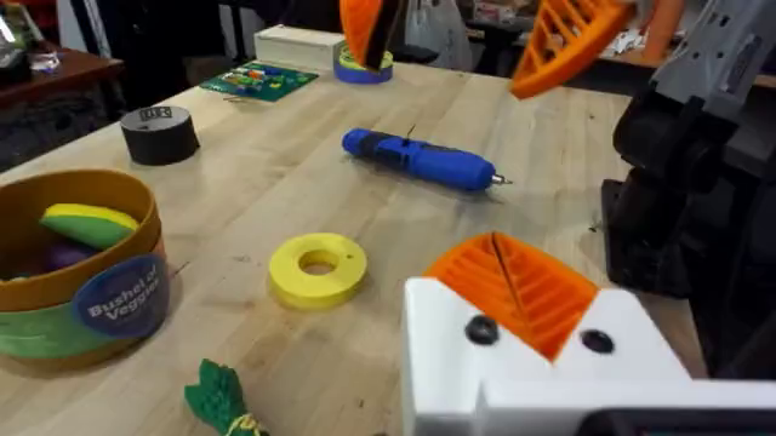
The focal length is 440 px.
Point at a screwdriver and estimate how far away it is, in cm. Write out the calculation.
Location: (417, 160)
Edges: (342, 140), (511, 182)
Size in the image = √((511 - 342)² + (182 - 140)²) = 174 px
Real size ≈ 22.7 cm
Distance from the camera = focal length · real size / size in the image = 440 · 22.7 / 174 = 57.4 cm
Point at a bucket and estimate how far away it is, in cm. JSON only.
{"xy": [35, 288], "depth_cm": 26.2}
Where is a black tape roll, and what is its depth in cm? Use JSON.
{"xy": [159, 133], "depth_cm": 55.2}
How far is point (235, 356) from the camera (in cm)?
33.6
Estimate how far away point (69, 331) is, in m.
0.290
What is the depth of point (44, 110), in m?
2.932
